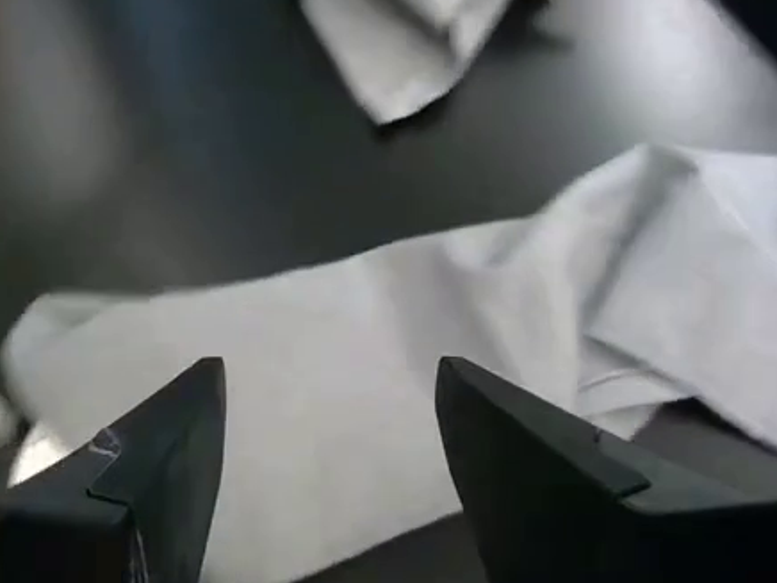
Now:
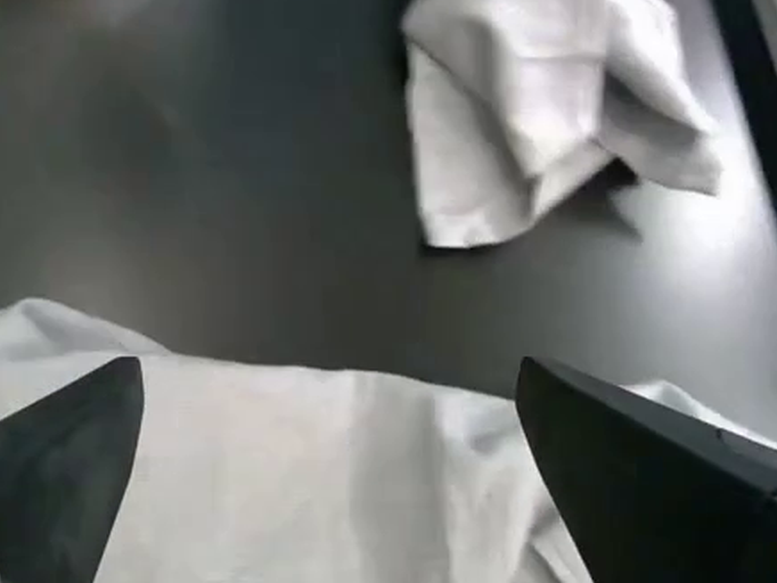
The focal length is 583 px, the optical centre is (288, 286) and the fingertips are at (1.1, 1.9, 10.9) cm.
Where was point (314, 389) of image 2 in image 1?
[330, 283]
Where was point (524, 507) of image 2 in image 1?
[563, 293]
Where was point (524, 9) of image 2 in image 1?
out of view
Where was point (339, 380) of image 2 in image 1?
[350, 267]
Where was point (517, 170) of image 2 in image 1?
[429, 29]
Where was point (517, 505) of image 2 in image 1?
[555, 295]
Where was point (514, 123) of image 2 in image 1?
out of view
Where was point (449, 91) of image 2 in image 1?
out of view
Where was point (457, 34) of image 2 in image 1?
out of view
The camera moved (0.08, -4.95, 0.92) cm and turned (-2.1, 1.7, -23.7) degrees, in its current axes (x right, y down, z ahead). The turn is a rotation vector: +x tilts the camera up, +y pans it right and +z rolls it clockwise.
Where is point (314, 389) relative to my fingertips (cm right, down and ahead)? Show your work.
Match in image 1: (330, 283)
Lens distortion: small
With the camera's turn undone = (330, 283) rotated by (2.1, -1.7, 23.7) degrees = (315, 276)
Parallax in y = 276 − 389 = -113 px
Pixels from centre = 276 − 286 = -10 px
Depth = (focal length × move down − pixels from centre × move ahead) / parallax = (583 × (-4.95) − (-10) × 0.92) / (-113) = (-2885.85 − (-9.2)) / (-113) = -2876.65 / (-113) = 25.5 cm
Right of the camera = (x − centre x) × depth / focal length = (314 − 288) × 25.5 / 583 = 1.1 cm
Down from the camera = (y − centre y) × depth / focal length = (389 − 286) × 25.5 / 583 = 4.5 cm
Offset = (right, down, depth) − fingertips = (1.1, 4.5, 25.5) − (1.1, 1.9, 10.9) = (0.0, 2.6, 14.6) cm
Between the fingers? no
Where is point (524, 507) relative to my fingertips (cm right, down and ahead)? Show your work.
Match in image 1: (563, 293)
Lens distortion: small
With the camera's turn undone = (563, 293) rotated by (2.1, -1.7, 23.7) degrees = (521, 377)
Parallax in y = 377 − 507 = -130 px
Pixels from centre = 377 − 286 = 91 px
Depth = (focal length × move down − pixels from centre × move ahead) / parallax = (583 × (-4.95) − 91 × 0.92) / (-130) = (-2885.85 − 83.72) / (-130) = -2969.57 / (-130) = 22.8 cm
Right of the camera = (x − centre x) × depth / focal length = (524 − 288) × 22.8 / 583 = 9.2 cm
Down from the camera = (y − centre y) × depth / focal length = (507 − 286) × 22.8 / 583 = 8.6 cm
Offset = (right, down, depth) − fingertips = (9.2, 8.6, 22.8) − (1.1, 1.9, 10.9) = (8.1, 6.7, 11.9) cm
Between the fingers? no
